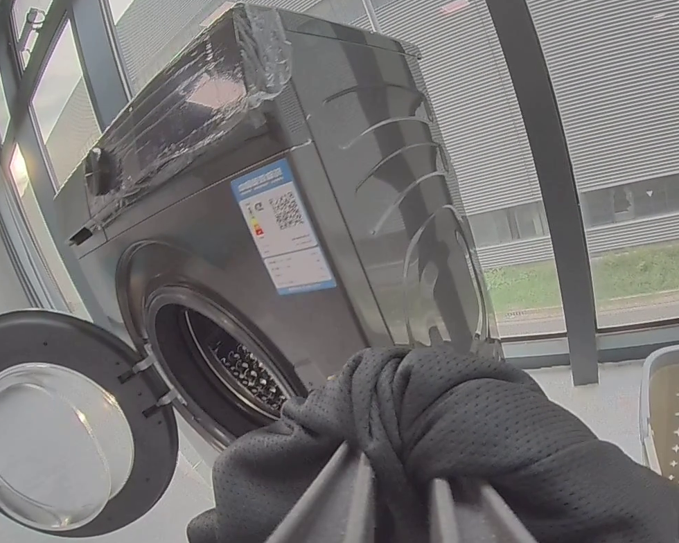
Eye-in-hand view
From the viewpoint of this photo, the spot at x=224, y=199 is 0.317m away.
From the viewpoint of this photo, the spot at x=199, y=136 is 0.286m away.
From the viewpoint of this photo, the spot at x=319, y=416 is 0.091m away.
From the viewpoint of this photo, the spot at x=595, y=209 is 0.698m away.
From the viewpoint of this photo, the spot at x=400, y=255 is 0.372m away.
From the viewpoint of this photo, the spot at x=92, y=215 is 0.472m away.
